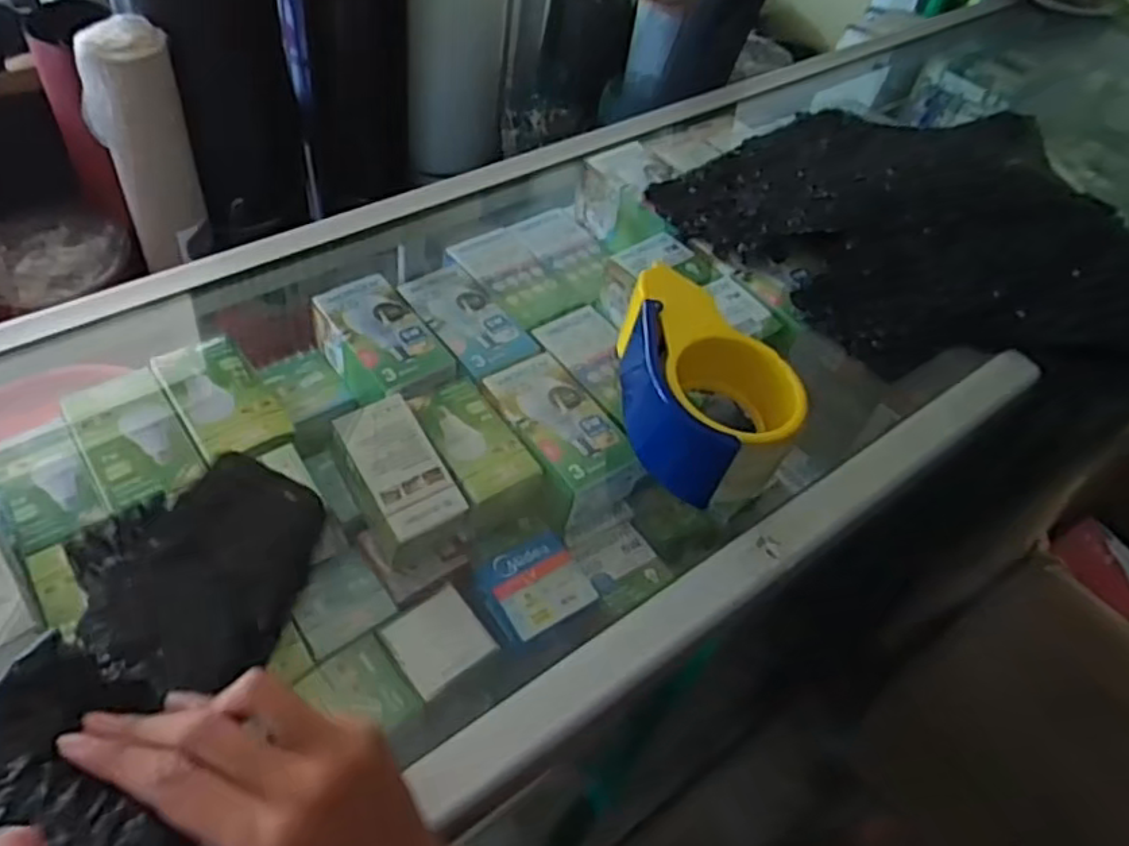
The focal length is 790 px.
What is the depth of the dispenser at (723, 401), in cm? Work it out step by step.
Opposite edges: (621, 325), (779, 465)
Real span ≈ 12.6 cm
Apparent span = √((779 - 621)² + (465 - 325)²) = 211 px
Depth = focal length × real span / apparent span = 790 × 12.6 / 211 = 47.2 cm
